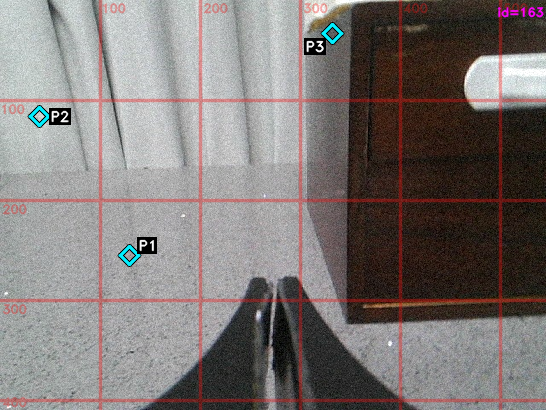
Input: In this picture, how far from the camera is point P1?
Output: 0.425 meters
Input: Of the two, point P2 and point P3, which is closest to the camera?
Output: point P3
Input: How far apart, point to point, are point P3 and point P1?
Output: 0.286 meters
